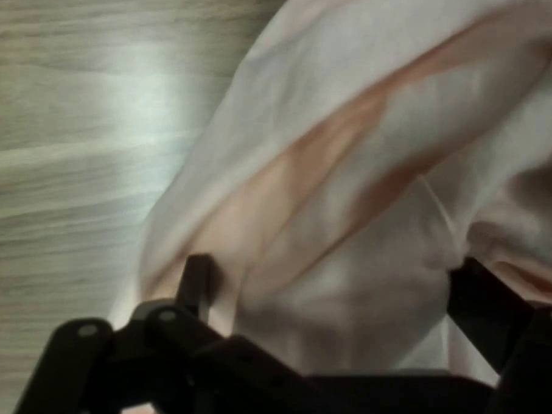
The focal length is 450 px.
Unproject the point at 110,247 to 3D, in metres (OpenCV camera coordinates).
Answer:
(-0.067, 0.016, 0.176)

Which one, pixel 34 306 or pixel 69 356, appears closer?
pixel 69 356

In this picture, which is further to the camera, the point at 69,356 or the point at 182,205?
the point at 182,205

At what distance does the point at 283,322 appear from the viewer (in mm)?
134

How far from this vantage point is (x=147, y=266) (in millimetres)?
152

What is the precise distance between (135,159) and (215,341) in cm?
9.7

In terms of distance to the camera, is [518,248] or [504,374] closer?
[504,374]

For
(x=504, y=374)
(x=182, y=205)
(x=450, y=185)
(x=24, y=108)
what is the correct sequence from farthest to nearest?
(x=24, y=108), (x=182, y=205), (x=450, y=185), (x=504, y=374)

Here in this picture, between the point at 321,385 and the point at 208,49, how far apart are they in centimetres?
12.6

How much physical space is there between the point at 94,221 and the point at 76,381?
0.097 meters

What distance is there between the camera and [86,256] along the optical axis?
176 mm

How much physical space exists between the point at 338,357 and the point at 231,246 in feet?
0.156

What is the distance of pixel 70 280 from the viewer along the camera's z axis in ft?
0.582

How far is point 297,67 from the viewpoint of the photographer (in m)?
0.137

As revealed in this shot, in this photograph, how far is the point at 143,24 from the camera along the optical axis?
16.5 cm

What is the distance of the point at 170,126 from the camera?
17.0 cm

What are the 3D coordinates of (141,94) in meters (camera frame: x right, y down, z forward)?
(-0.052, -0.043, 0.168)

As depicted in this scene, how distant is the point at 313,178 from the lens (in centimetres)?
13.9

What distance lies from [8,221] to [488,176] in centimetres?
17.2

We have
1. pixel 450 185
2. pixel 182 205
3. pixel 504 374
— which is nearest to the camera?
pixel 504 374

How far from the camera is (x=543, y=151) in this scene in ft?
0.408

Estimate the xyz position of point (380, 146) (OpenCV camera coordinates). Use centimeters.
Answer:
(3.0, -1.7, 13.1)

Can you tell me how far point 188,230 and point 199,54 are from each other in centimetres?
6.8
